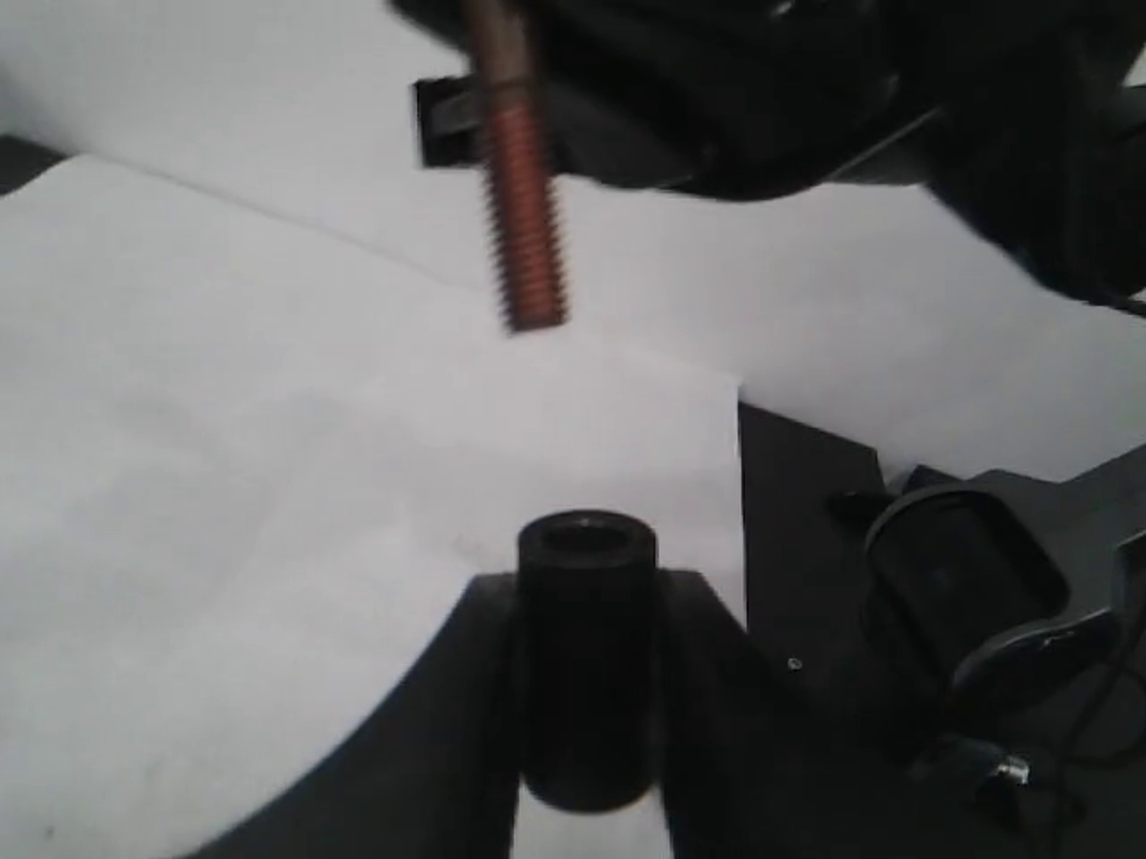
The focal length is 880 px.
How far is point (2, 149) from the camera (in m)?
0.722
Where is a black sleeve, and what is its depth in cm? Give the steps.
Position in the image: (590, 654)
Edges: (585, 510), (596, 812)
Size in the image = √((596 - 585)² + (812 - 510)²) = 302 px
Actual size ≈ 3.5 cm
Depth = focal length × actual size / size in the image = 880 × 3.5 / 302 = 10.2 cm
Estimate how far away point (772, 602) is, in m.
0.576
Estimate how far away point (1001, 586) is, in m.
0.388
